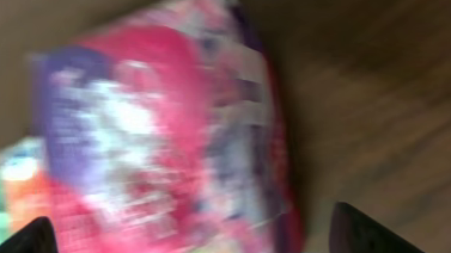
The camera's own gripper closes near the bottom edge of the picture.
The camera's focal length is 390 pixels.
Measured against the claw, the package at (157, 162) lies left.
The gripper's remaining advance to be level with the package at (157, 162) is 6.9cm.
